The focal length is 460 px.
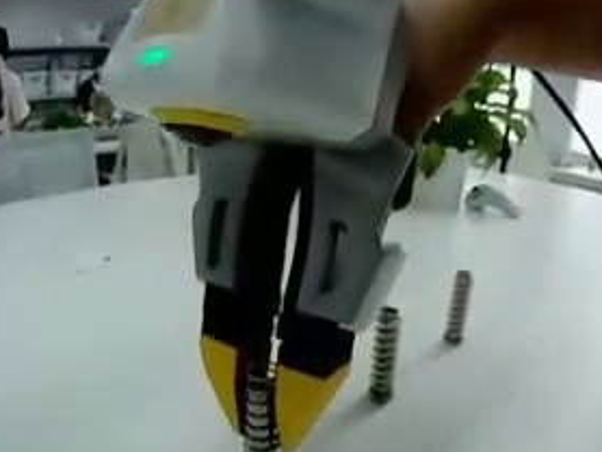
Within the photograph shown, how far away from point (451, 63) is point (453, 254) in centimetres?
47.4

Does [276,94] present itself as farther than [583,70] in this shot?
No

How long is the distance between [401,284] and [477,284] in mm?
88

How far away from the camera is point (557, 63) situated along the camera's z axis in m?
0.17

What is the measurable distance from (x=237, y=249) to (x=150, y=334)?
0.697ft

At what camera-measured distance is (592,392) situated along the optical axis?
0.837ft

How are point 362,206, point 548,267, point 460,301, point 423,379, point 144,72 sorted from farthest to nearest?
point 548,267 → point 460,301 → point 423,379 → point 362,206 → point 144,72

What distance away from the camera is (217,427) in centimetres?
23.8

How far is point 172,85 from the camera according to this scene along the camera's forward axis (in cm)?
9.9

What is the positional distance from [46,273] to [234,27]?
0.49m

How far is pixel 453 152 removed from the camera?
86.8 centimetres

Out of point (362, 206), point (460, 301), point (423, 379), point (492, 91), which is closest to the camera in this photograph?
point (362, 206)

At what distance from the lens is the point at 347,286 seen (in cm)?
15.1

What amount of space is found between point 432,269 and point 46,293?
0.44 metres

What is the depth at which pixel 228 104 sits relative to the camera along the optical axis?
10.0 centimetres

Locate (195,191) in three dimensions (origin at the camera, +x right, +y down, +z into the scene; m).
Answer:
(-0.237, -0.080, 1.009)

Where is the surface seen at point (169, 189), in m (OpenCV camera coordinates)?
(-0.310, -0.090, 1.045)

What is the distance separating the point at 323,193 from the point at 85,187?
3.851 feet

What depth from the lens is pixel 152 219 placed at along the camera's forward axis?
0.74 m

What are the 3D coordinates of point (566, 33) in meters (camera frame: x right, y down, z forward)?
(0.107, -0.088, 0.161)

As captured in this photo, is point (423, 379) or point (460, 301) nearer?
point (423, 379)

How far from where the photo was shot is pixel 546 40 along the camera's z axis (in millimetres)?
166

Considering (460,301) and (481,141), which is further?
(481,141)
